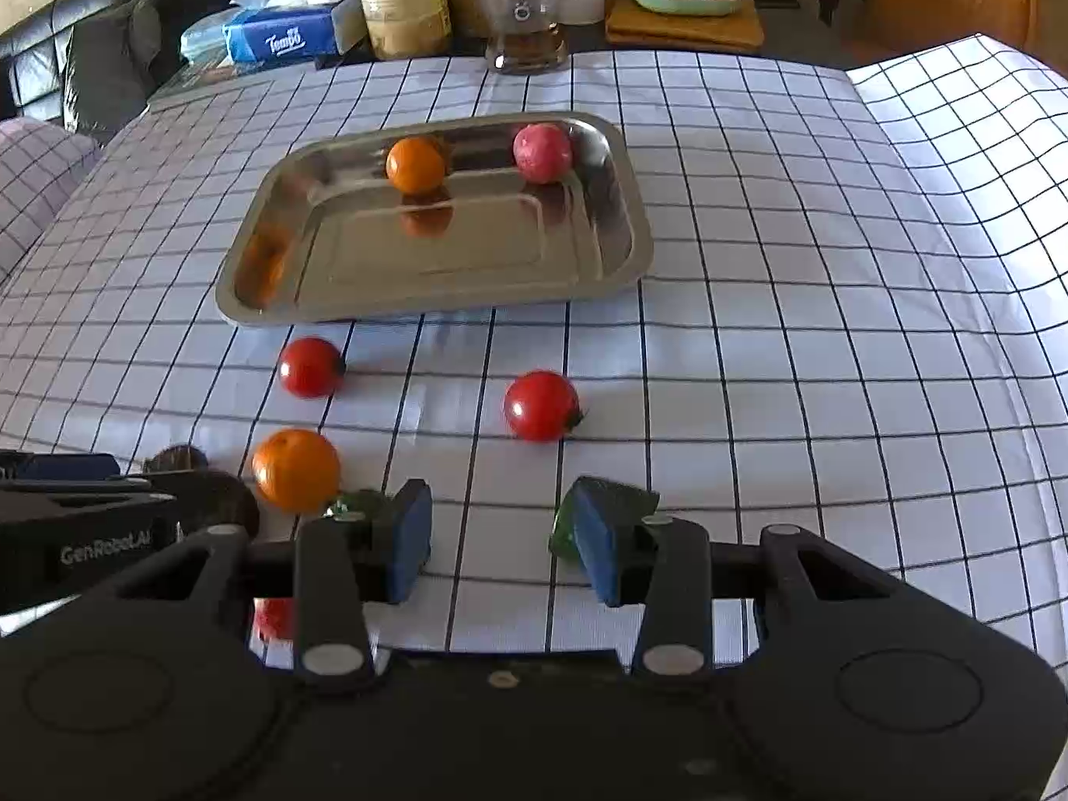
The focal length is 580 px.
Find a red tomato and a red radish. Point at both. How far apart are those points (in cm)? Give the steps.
Red tomato: pixel (541, 404), depth ≈ 25.8 cm
Red radish: pixel (541, 145), depth ≈ 37.0 cm
Difference across the image ≈ 16.1 cm
Depth difference = 37.0 − 25.8 = 11.2 cm
Straight-line distance = √(difference across the image² + depth difference²) = √(16.1² + 11.2²) = 19.6 cm
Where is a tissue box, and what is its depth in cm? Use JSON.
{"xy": [299, 33], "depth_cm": 54.2}
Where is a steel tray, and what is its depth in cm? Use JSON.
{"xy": [329, 243], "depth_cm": 38.4}
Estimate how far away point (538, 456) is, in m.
0.271
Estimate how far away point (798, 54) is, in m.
0.513
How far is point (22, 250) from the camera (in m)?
0.462
